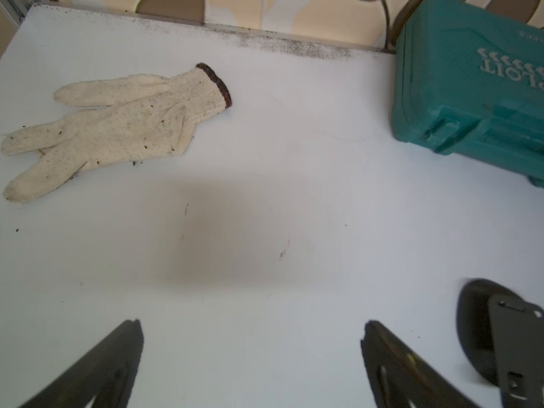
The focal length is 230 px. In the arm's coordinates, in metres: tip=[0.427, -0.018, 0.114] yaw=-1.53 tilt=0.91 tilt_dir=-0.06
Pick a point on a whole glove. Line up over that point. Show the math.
Whole glove: pixel (117, 130)
Where the gripper would land: (237, 324)
Error right in the image ≈ -0.126 m
Error up in the image ≈ 0.165 m
Image right, in the arm's axes = (cos(yaw), sin(yaw)) = (cos(-1.53), sin(-1.53)) = (0.041, -0.999)
Image up, in the arm's axes = (-sin(yaw), cos(yaw)) = (0.999, 0.041)
Move = error right · image right + error up · image up = -0.126 · (0.041, -0.999) + 0.165 · (0.999, 0.041) = (0.160, 0.133) m
New position = tip + move = (0.427, -0.018) + (0.160, 0.133) = (0.587, 0.115) m
Distance to move = √(0.160² + 0.133²) = 0.208 m
Lined up before moving (within 0.02 m)? 0.208 ≥ 0.02, so no
